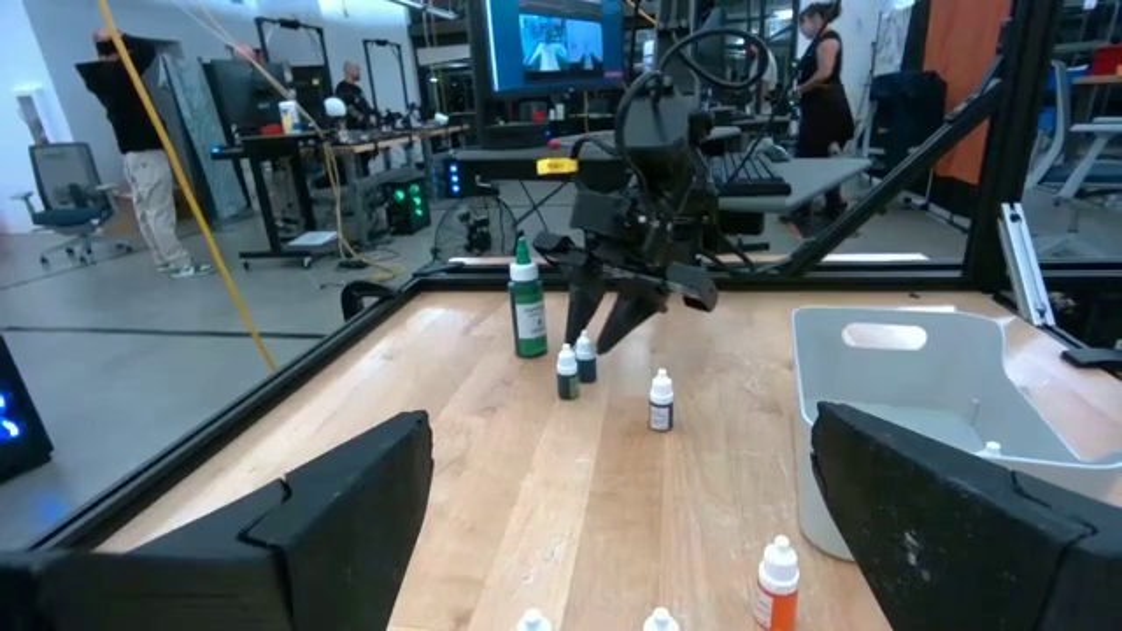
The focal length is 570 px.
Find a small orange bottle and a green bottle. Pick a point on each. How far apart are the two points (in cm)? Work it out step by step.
Small orange bottle: pixel (777, 588), depth ≈ 26.0 cm
Green bottle: pixel (528, 295), depth ≈ 55.4 cm
Offset across the image ≈ 20.0 cm
Depth offset = 55.4 - 26.0 = 29.4 cm
Distance = sqrt(offset across the image^2 + depth offset^2) = sqrt(20.0^2 + 29.4^2) = 35.6 cm
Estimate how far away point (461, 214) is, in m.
3.457
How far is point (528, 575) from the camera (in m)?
0.314
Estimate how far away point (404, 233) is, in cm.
471.3
